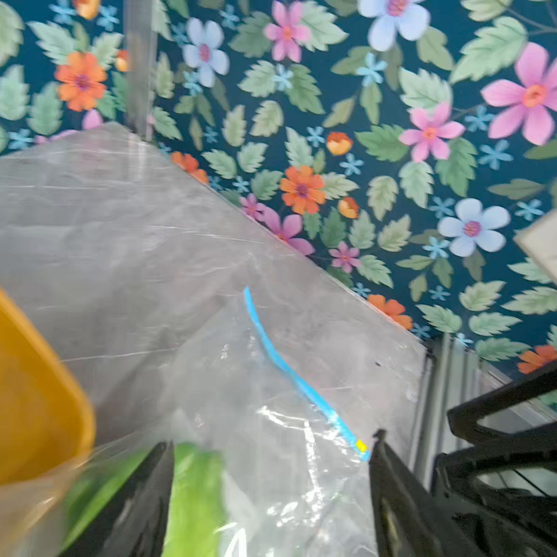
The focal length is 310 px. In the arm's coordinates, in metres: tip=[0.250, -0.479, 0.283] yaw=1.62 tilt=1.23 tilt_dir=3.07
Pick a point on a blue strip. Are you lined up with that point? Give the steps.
Blue strip: pixel (273, 354)
Where the gripper would land, going straight down: (177, 540)
Error right in the picture ≈ 0.086 m
Error up in the picture ≈ 0.188 m
Picture right, in the arm's axes = (cos(yaw), sin(yaw)) = (cos(1.62), sin(1.62)) = (-0.049, 0.999)
Picture up, in the arm's axes = (-sin(yaw), cos(yaw)) = (-0.999, -0.049)
Move = error right · picture right + error up · picture up = 0.086 · (-0.049, 0.999) + 0.188 · (-0.999, -0.049) = (-0.192, 0.077) m
Goal = tip + move = (0.250, -0.479) + (-0.192, 0.077) = (0.058, -0.402) m
Length of the move = √((-0.192)² + 0.077²) = 0.207 m
Lined up (within 0.02 m)? 0.207 ≥ 0.02, so no
